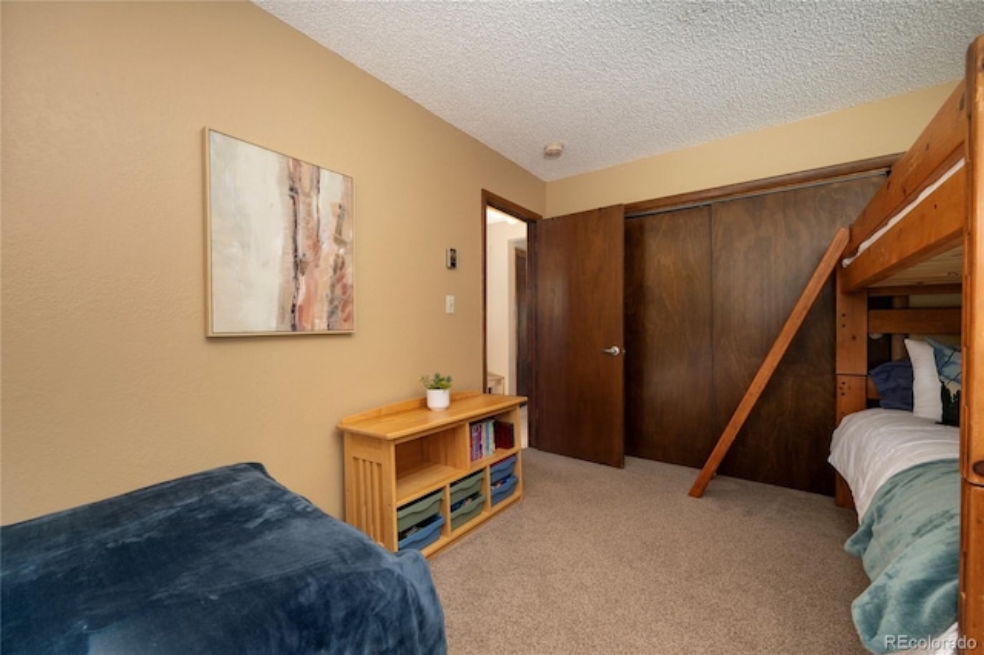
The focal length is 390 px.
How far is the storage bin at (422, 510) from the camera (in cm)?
179.2
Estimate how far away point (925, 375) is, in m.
1.82
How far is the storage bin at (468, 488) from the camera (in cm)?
206.4
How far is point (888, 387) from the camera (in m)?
2.02
